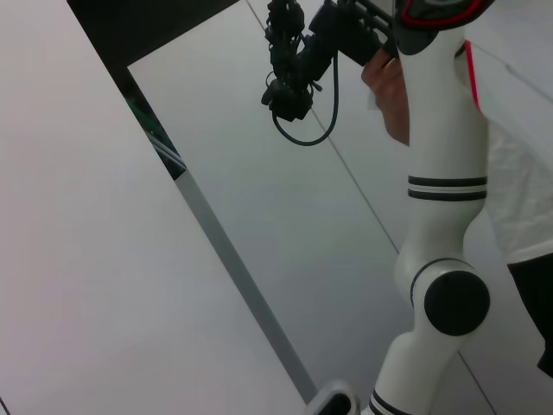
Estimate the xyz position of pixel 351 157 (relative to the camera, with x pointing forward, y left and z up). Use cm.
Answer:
(115.3, -17.6, 11.4)

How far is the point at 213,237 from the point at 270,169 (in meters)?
0.192

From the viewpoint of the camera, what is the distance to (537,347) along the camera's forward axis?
3.734 feet

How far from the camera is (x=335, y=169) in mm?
1148

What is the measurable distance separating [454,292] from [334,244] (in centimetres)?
62.5

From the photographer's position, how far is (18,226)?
777mm

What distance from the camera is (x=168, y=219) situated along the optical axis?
0.802m

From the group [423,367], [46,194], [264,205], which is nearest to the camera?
[423,367]

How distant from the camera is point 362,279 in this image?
1.118m

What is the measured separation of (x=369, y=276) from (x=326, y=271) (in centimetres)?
9.3

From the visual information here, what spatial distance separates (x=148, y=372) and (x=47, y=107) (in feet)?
1.383

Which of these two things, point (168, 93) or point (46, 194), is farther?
point (168, 93)

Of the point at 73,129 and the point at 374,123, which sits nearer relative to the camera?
the point at 73,129

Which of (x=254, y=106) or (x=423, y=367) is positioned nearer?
(x=423, y=367)

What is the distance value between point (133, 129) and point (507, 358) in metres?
0.902

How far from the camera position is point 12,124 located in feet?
2.585

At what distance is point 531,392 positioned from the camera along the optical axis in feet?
3.712

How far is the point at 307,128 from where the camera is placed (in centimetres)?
115.4

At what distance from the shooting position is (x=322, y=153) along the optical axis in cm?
115.1

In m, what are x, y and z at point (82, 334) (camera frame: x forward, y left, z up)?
(0.774, 0.274, -0.182)

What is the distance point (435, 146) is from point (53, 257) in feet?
1.843

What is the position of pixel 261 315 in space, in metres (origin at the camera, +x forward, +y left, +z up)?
(1.088, 0.019, -0.219)

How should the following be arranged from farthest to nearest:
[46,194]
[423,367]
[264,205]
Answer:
[264,205]
[46,194]
[423,367]
